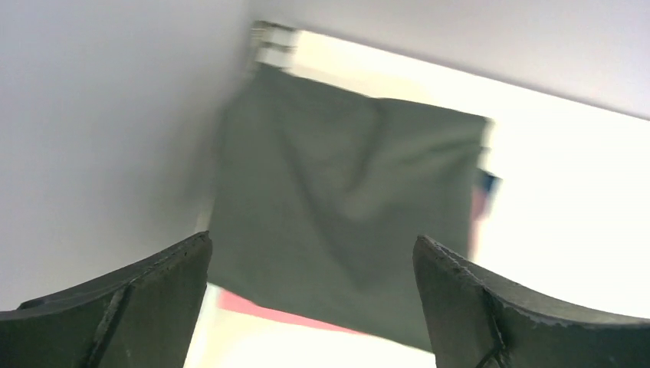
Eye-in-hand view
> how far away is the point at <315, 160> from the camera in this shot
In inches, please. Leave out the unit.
11.1
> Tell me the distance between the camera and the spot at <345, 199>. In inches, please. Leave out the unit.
10.9
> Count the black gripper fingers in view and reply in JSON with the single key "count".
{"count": 2}
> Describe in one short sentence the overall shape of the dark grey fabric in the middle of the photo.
It is roughly rectangular.
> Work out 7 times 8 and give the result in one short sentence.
Seven times eight is 56.
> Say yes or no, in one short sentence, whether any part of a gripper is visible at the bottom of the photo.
Yes, parts of a gripper are visible at the bottom of the photo.
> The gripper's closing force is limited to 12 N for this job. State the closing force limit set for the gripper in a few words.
12 N.
